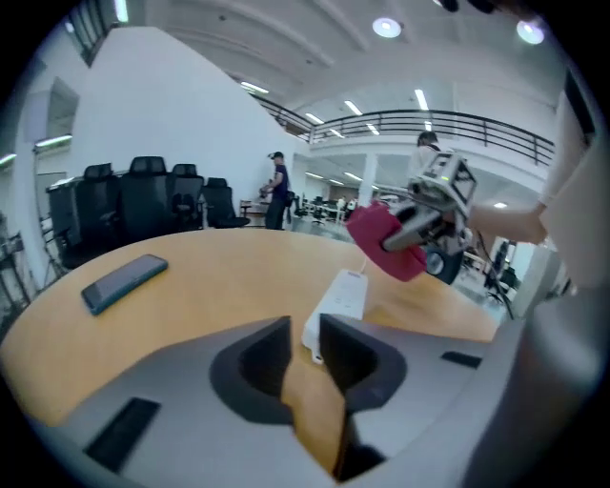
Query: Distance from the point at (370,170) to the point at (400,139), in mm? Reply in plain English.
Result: The real-world distance between the point at (400,139) and the point at (370,170) is approximately 1265 millimetres.
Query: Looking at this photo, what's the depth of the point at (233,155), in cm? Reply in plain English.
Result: The camera is separated from the point at (233,155) by 235.0 centimetres.
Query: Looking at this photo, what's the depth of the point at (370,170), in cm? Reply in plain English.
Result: The point at (370,170) is at a depth of 390.6 centimetres.
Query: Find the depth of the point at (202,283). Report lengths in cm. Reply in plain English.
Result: The point at (202,283) appears at a camera distance of 21.2 centimetres.
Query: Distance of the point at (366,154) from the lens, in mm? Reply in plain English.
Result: Seen from the camera, the point at (366,154) lies at a depth of 3954 millimetres.
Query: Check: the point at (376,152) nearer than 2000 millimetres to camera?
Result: nope
